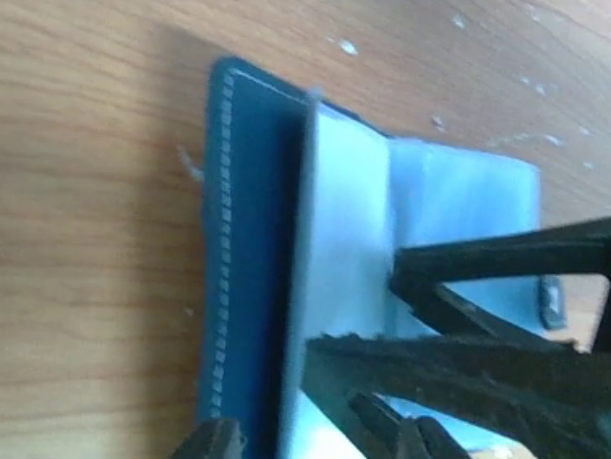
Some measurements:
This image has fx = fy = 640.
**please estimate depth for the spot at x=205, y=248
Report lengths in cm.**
It's about 15.6 cm away.

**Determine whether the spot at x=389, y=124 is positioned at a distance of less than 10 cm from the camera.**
No.

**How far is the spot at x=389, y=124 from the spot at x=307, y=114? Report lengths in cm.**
Estimated: 4.7 cm.

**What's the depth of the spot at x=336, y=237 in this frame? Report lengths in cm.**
It's roughly 17.0 cm from the lens.

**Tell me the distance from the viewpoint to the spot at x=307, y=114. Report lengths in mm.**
About 172 mm.

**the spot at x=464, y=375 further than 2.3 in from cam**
Yes.

